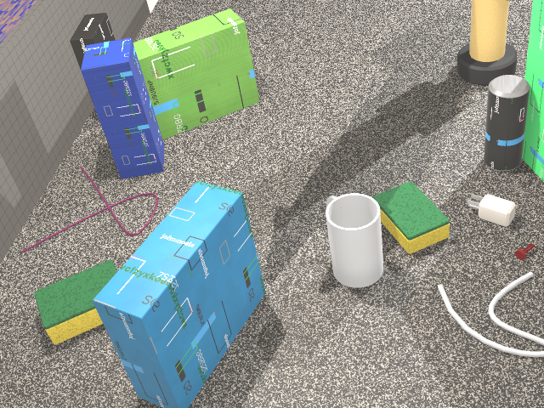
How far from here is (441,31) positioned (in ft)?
4.40

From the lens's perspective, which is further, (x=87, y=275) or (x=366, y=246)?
(x=87, y=275)

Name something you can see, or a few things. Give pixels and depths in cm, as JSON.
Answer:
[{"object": "plug", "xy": [494, 209], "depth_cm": 93.0}]

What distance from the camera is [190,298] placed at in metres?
0.75

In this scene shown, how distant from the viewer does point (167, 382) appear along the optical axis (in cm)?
75.1

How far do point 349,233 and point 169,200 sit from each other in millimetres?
354

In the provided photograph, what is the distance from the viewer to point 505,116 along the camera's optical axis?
3.130 ft

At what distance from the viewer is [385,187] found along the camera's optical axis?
3.388ft

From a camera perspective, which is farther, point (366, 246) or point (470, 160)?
point (470, 160)

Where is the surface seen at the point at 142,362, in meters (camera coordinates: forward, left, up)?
(0.749, 0.137, -0.168)

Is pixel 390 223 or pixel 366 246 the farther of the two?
pixel 390 223

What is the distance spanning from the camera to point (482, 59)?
3.857 feet

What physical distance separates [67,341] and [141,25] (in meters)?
1.15

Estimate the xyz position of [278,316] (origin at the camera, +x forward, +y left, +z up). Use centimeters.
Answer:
(88.2, -0.8, -14.0)

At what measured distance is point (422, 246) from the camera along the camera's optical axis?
92.5cm

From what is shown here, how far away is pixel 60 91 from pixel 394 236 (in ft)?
2.70

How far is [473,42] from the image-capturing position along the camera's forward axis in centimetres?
117.1

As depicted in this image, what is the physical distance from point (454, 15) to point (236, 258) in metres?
0.81
